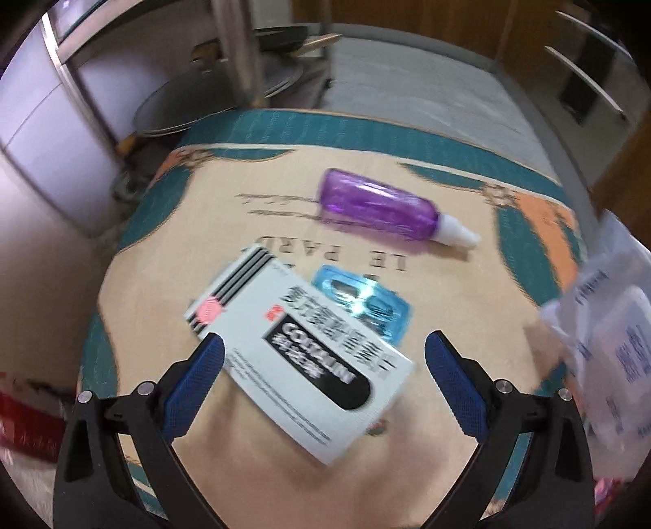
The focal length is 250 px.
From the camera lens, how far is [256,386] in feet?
0.392

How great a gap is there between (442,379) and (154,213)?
0.849ft

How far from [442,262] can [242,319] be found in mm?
148

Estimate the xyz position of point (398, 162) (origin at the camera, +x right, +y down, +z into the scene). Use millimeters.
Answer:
(71, -98, 215)

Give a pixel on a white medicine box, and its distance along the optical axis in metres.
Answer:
(300, 358), 0.123 metres

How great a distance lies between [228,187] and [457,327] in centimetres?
22.0

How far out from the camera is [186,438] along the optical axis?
4.93 inches

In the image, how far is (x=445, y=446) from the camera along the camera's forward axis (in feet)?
0.400

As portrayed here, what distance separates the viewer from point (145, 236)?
18.8 cm

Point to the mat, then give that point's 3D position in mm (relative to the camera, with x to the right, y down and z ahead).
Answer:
(171, 285), at (-119, 15, 171)

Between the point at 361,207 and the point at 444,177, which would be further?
the point at 444,177

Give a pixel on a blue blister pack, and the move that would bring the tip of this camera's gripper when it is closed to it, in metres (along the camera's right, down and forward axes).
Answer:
(362, 301), offset (0.026, -0.013, 0.027)

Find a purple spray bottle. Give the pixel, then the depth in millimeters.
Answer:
[378, 212], 168 millimeters

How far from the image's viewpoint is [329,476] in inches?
4.65

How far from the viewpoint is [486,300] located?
0.535ft

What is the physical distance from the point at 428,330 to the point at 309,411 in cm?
9.6

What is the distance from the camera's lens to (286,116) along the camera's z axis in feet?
0.777

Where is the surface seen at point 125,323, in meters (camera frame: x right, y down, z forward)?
(-0.165, 0.048, 0.157)

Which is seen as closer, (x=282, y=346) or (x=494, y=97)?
(x=282, y=346)

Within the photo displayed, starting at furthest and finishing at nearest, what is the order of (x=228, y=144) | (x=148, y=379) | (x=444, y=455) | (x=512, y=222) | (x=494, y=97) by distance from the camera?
(x=494, y=97)
(x=228, y=144)
(x=512, y=222)
(x=148, y=379)
(x=444, y=455)

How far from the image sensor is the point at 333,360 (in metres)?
0.119
